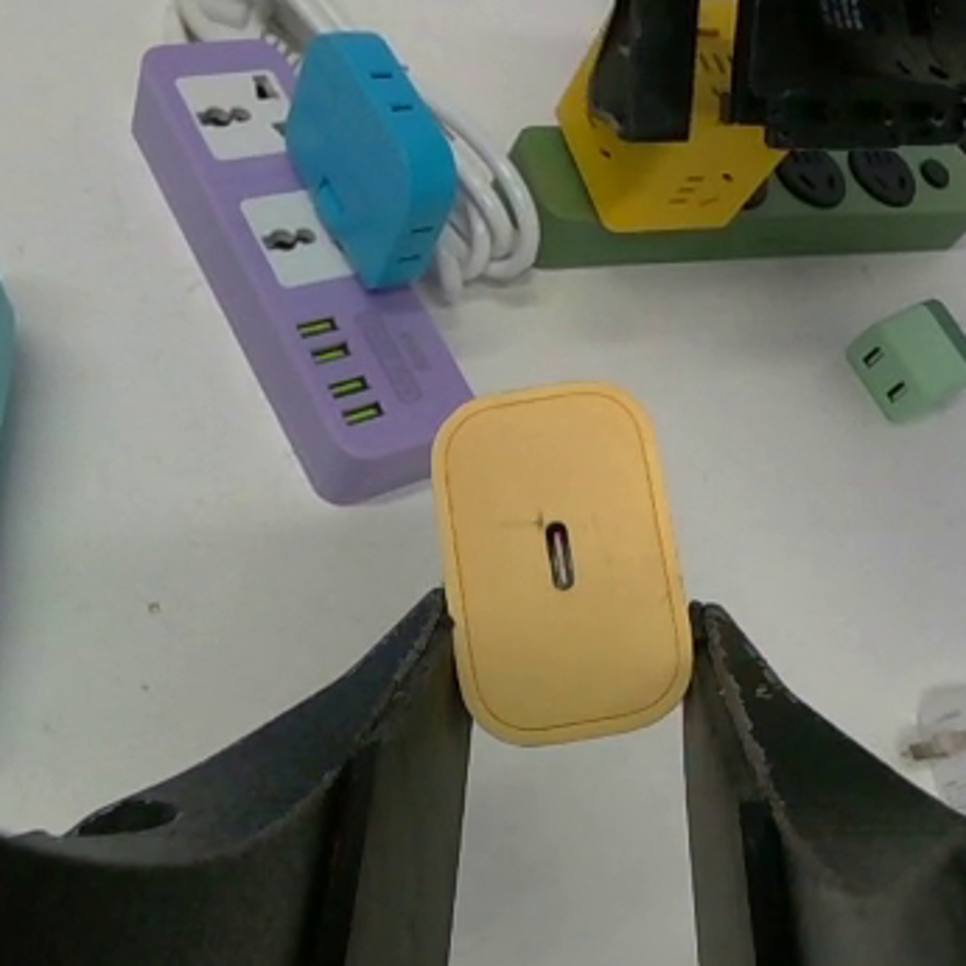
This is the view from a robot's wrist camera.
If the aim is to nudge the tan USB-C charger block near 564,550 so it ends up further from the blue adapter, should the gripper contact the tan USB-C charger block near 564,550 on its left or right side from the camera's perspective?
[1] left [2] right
1
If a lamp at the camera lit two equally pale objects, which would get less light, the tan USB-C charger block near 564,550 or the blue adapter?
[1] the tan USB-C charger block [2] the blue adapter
2
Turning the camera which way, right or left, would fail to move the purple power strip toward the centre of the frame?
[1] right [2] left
1
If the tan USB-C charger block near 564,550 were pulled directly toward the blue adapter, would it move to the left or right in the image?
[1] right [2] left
2
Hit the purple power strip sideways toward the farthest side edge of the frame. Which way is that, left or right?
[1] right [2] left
1
